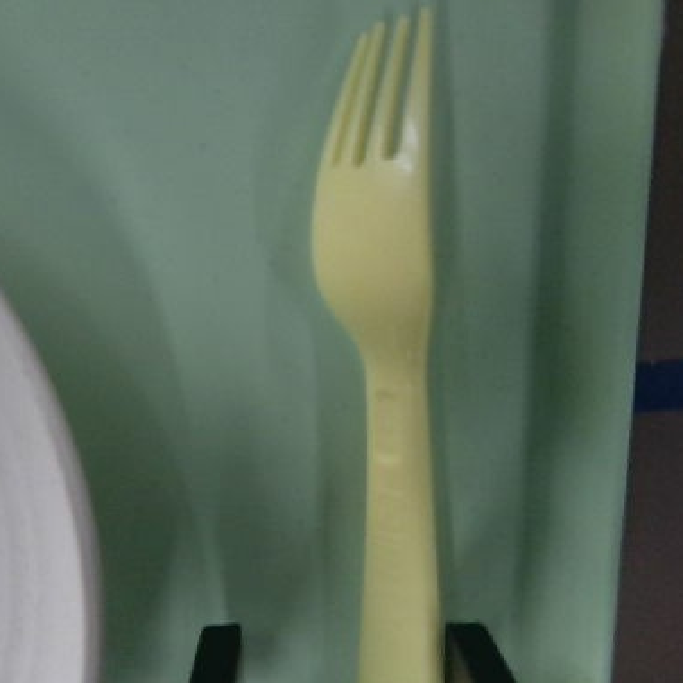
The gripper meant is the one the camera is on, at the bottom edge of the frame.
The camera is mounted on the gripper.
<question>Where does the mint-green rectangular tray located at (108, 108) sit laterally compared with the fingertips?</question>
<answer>Around 42 millimetres to the left.</answer>
